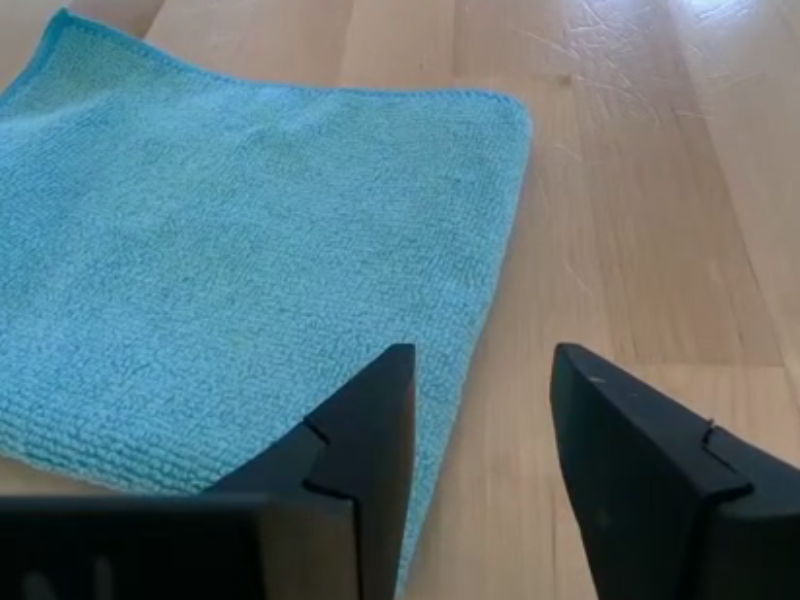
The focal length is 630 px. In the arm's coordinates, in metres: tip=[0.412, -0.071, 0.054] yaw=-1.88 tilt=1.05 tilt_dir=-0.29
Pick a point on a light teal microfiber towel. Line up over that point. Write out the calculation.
Light teal microfiber towel: pixel (119, 268)
Spot straight below the gripper: (473, 507)
Gap right in the image ~ -0.110 m
Gap up in the image ~ 0.074 m
Image right, in the arm's axes = (cos(yaw), sin(yaw)) = (cos(-1.88), sin(-1.88)) = (-0.304, -0.953)
Image up, in the arm's axes = (-sin(yaw), cos(yaw)) = (0.953, -0.304)
Move = gap right * image right + gap up * image up = -0.110 * (-0.304, -0.953) + 0.074 * (0.953, -0.304) = (0.104, 0.082) m
New position = tip + move = (0.412, -0.071) + (0.104, 0.082) = (0.516, 0.011) m
Length of the move = sqrt(0.104**2 + 0.082**2) = 0.132 m
Lined up already (within 0.02 m)? 0.132 >= 0.02, so no
